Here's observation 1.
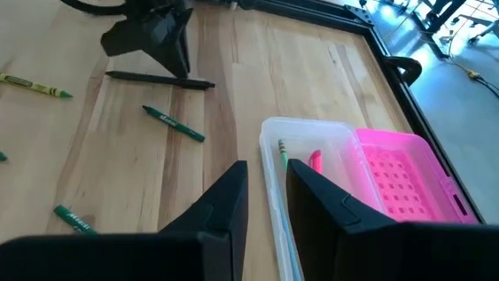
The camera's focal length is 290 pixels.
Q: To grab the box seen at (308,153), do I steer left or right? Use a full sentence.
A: Compared with the jaws, the box seen at (308,153) is off to the right.
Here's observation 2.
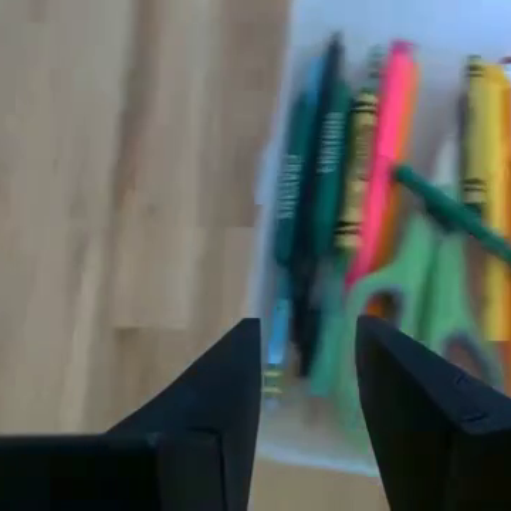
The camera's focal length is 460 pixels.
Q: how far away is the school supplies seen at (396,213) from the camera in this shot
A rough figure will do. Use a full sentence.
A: The distance between the lens and the school supplies seen at (396,213) is 214 mm.
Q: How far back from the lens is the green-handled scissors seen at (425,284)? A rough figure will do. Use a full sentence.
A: Seen from the camera, the green-handled scissors seen at (425,284) lie at a depth of 199 mm.
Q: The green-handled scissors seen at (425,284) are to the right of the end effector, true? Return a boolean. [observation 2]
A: True
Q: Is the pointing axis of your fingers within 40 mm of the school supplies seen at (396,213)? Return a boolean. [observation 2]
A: False
